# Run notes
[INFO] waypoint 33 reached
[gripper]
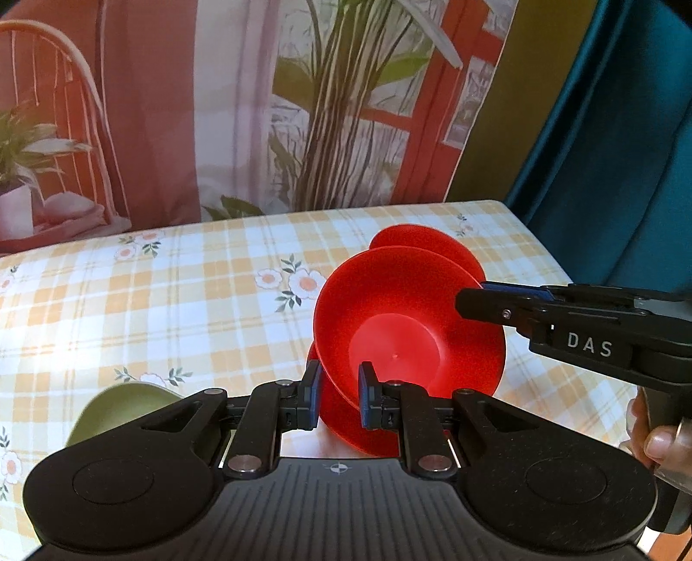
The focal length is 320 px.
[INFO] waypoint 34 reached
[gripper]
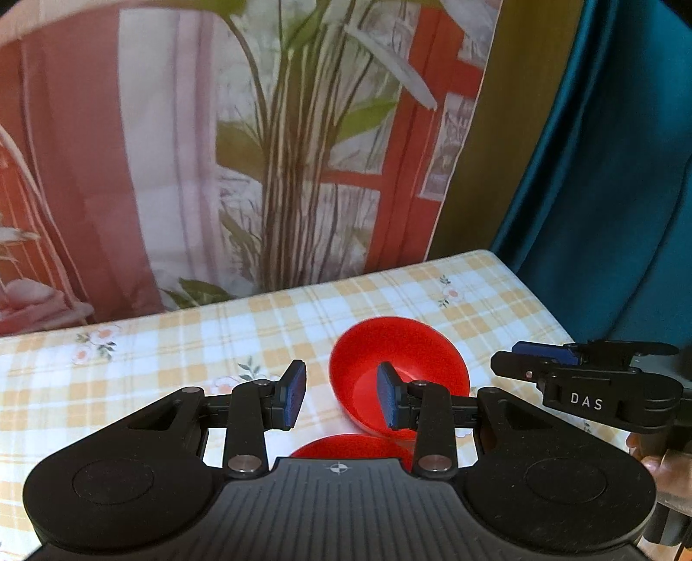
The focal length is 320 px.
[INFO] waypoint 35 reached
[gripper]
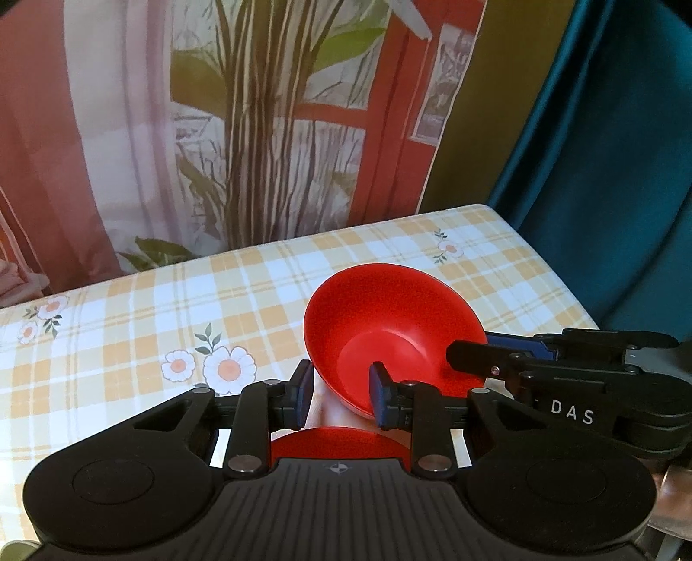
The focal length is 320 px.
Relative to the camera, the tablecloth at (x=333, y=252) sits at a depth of 32.6 centimetres.
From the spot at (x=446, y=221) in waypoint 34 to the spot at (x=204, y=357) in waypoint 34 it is 39.5 centimetres.
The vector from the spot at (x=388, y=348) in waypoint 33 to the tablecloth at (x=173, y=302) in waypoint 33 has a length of 20.6 centimetres.
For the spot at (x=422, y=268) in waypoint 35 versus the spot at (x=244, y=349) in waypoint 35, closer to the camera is the spot at (x=244, y=349) in waypoint 35.
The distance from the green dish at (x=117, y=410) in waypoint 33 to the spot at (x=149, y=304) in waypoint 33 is 12.8 centimetres.
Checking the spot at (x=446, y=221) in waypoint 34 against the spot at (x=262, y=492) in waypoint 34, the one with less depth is the spot at (x=262, y=492) in waypoint 34.
